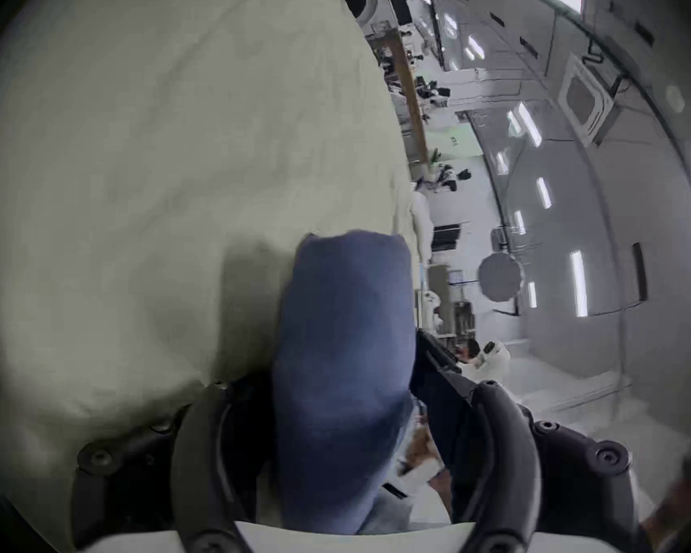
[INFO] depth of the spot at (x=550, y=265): 5.62 m
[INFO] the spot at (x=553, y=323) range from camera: 5.48 m
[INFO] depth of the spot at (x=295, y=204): 0.13 m
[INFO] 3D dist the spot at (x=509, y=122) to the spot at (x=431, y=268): 7.93 m
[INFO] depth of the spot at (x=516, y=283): 3.10 m
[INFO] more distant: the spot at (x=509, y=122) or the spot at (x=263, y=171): The spot at (x=509, y=122)
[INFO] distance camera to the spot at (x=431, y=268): 3.64 m
